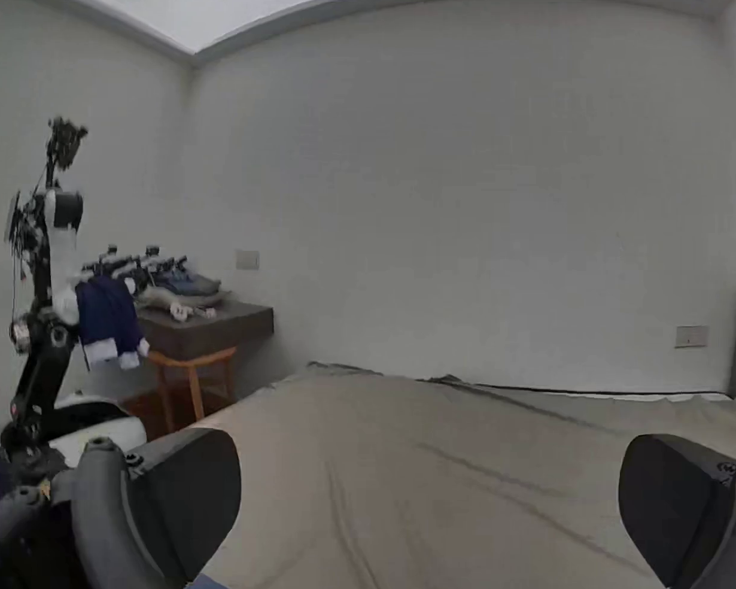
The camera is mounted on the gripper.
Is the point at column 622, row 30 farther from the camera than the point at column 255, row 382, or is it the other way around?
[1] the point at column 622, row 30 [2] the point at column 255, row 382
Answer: [2] the point at column 255, row 382
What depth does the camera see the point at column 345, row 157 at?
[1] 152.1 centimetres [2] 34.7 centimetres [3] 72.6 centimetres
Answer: [1] 152.1 centimetres
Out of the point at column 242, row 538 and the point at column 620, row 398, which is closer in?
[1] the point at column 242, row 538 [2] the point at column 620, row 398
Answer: [1] the point at column 242, row 538
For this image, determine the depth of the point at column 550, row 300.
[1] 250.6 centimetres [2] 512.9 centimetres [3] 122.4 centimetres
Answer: [3] 122.4 centimetres
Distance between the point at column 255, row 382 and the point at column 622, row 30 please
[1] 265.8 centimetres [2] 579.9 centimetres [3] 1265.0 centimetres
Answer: [1] 265.8 centimetres
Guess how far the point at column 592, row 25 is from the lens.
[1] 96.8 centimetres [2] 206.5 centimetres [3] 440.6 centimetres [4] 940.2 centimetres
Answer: [1] 96.8 centimetres
